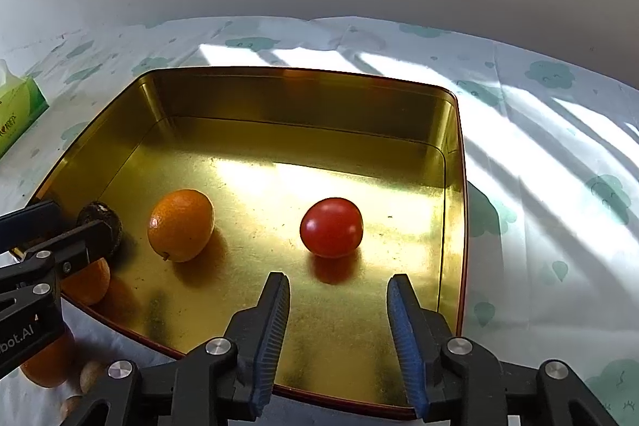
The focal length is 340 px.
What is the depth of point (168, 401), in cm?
6.2
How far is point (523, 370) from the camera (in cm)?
7.0
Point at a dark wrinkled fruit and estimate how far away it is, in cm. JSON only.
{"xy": [93, 212], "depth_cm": 16.3}
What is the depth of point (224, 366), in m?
0.070
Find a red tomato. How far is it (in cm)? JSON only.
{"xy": [332, 227], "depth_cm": 15.6}
